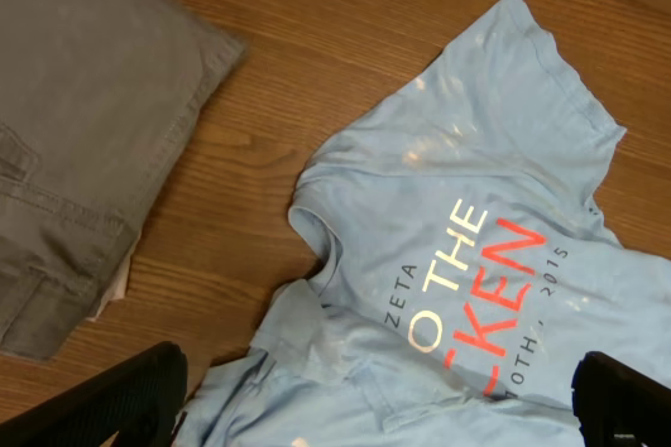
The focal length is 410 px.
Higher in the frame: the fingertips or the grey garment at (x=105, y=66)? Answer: The grey garment at (x=105, y=66).
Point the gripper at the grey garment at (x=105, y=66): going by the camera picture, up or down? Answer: Up.
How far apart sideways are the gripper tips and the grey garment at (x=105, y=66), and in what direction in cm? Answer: Left by 18.1 cm.
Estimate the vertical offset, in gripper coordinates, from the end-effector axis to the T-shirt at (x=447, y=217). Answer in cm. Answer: Down by 9.3 cm.
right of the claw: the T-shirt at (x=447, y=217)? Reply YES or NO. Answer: YES.
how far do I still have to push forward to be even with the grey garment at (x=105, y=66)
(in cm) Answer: About 21.0 cm.
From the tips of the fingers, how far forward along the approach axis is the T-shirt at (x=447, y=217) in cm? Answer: About 27.3 cm.
